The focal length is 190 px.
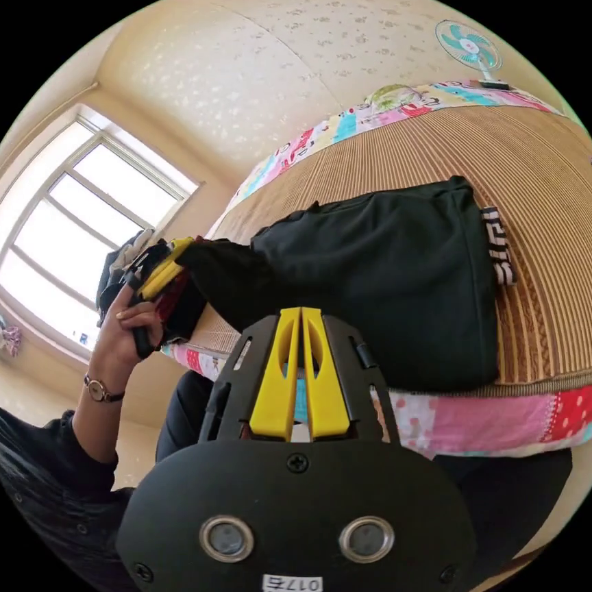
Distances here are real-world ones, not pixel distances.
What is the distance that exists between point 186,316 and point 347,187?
27.58 inches

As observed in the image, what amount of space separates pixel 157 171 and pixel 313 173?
2.20 meters

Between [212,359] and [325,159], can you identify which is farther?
[325,159]

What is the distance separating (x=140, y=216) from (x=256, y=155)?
1.44 m

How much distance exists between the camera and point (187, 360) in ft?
1.99

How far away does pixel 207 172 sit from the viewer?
1948 millimetres

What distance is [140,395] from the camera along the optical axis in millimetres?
1316

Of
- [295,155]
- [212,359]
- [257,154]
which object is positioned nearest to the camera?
[212,359]

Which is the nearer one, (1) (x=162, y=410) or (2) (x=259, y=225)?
(2) (x=259, y=225)

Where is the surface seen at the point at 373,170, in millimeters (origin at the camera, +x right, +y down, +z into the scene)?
(224, -377, 478)

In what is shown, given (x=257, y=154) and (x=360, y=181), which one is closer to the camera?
(x=360, y=181)

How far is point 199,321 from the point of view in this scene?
0.66 metres

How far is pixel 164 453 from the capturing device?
1.241 feet

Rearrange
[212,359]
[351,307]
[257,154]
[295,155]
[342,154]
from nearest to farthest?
1. [351,307]
2. [212,359]
3. [342,154]
4. [295,155]
5. [257,154]

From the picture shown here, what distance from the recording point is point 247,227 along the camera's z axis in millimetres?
849

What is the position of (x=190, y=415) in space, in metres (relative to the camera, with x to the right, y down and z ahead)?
(-0.346, 0.379, 0.489)

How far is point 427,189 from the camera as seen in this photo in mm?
299

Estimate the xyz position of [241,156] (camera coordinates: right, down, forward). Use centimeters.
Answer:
(-61.1, -158.9, 181.8)

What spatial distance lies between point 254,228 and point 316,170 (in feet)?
1.20

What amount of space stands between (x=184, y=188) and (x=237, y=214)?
1493 mm

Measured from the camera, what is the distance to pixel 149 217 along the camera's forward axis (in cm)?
171.4

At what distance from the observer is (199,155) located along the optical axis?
1816 millimetres

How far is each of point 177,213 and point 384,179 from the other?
2.09 m
